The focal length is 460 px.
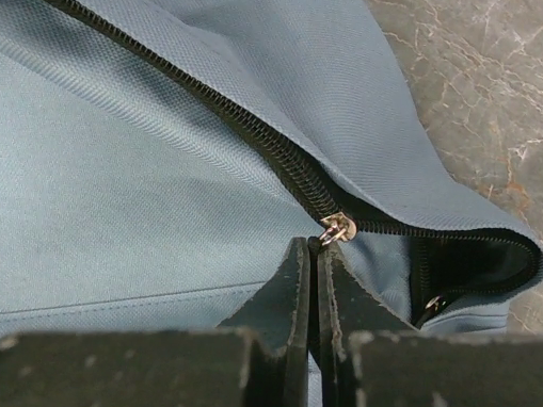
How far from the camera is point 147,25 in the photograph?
5.02 inches

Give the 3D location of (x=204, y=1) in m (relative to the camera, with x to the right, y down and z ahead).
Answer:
(-0.025, -0.077, 0.178)

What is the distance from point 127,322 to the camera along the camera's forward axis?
0.218 metres

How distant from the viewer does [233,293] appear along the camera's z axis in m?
0.212

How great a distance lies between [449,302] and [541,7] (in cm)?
17.1

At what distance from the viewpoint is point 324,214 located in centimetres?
13.8

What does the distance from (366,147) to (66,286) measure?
0.147 m

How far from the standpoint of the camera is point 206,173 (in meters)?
0.203

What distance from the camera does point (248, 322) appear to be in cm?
8.2

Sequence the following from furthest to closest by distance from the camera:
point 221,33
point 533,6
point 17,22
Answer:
point 533,6 > point 221,33 > point 17,22

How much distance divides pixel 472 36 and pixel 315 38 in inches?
4.52

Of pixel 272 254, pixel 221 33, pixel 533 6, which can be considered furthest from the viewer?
pixel 533 6

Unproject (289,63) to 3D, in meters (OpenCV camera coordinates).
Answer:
(0.007, -0.052, 0.169)

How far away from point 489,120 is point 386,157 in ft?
0.373

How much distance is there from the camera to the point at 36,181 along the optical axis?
206mm

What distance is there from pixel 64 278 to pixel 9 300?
0.028m

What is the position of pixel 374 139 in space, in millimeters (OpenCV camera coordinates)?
(39, -24, 168)

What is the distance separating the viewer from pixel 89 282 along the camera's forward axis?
215mm

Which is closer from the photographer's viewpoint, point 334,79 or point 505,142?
point 334,79

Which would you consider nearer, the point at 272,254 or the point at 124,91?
the point at 124,91

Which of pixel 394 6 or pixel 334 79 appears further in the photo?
pixel 394 6

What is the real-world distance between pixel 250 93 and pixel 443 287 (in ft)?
0.403

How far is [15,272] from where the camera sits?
0.215m
